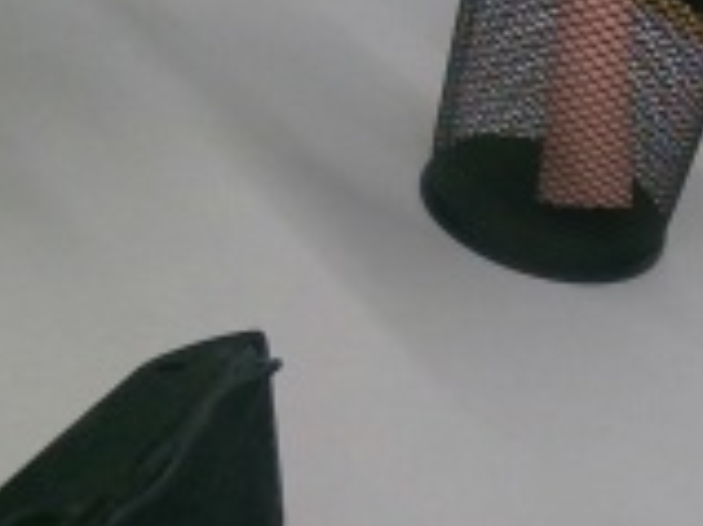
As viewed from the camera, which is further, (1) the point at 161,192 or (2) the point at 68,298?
(1) the point at 161,192

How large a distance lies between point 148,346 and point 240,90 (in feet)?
0.468

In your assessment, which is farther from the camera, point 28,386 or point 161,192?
point 161,192

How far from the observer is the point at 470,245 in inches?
11.47

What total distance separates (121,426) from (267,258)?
0.194 metres

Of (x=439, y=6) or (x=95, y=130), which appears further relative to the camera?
(x=439, y=6)

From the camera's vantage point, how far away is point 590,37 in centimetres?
24.6

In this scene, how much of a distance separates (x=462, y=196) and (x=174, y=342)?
0.096m

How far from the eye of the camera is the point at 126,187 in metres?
0.293

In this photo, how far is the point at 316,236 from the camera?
0.940ft

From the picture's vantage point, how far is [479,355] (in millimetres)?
250

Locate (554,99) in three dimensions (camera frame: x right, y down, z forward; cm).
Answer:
(5.5, -4.4, 25.8)

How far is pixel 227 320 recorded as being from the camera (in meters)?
0.250

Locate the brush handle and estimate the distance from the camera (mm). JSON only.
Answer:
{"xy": [590, 72], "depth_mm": 251}

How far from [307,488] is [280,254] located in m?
0.086

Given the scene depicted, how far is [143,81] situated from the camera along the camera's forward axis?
34.9 centimetres

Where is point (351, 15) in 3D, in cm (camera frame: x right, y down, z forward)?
(0.3, -10.7, 43.4)

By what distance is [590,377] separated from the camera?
0.249 metres
